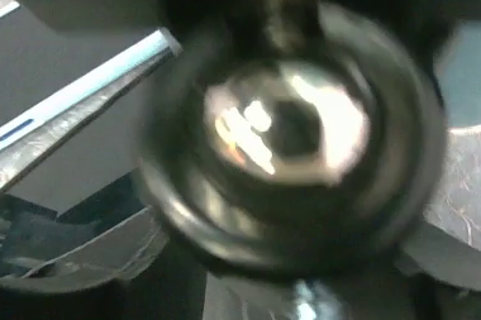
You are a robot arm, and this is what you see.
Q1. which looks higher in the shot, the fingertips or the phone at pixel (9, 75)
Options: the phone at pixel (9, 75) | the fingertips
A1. the phone at pixel (9, 75)

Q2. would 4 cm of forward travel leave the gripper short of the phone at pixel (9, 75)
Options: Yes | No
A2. Yes

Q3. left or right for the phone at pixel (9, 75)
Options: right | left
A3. left

